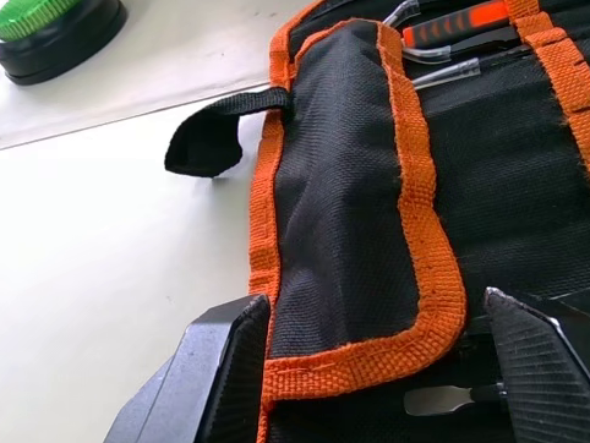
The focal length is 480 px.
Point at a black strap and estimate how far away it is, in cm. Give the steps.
Position in the image: (205, 148)
Edges: (168, 170), (286, 91)
Apparent span = √((286 − 168)² + (170 − 91)²) = 142 px
Actual span ≈ 5.6 cm
Depth = focal length × actual span ÷ apparent span = 480 × 5.6 ÷ 142 = 18.9 cm
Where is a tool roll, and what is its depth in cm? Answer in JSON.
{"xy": [550, 167], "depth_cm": 13.2}
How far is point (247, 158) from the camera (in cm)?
18.7
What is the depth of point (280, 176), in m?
0.17
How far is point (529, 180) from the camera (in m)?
0.13
